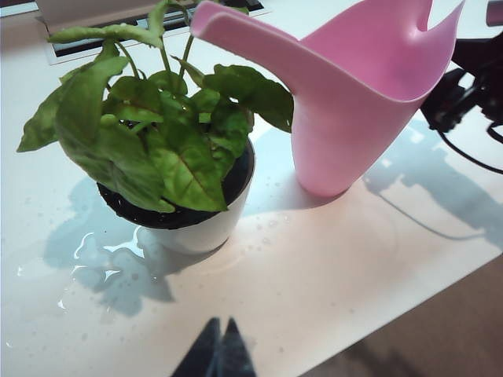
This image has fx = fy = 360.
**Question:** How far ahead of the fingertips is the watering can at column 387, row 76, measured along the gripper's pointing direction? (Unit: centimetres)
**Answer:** Around 32.4 cm.

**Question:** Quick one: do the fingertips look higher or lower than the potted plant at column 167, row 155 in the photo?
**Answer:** Lower.

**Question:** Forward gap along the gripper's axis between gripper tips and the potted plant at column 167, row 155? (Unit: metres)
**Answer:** Around 0.138 m.

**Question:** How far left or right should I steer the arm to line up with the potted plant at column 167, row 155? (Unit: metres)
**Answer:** 0.048 m left.

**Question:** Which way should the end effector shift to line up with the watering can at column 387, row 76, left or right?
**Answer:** Right.

